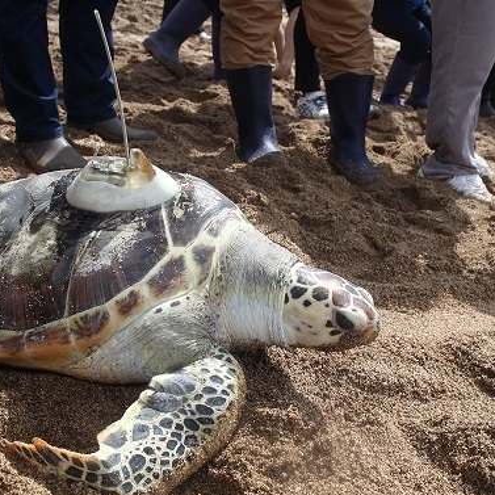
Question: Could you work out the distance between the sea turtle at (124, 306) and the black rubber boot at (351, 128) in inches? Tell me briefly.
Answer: Just about 43.5 in.

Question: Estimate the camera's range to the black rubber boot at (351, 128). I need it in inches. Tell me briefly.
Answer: I'd say 76.5 in.

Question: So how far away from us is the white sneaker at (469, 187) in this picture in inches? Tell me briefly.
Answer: Maybe 75.4 in.

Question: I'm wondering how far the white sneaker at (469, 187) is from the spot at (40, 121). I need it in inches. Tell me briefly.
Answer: That's roughly 44.9 in.

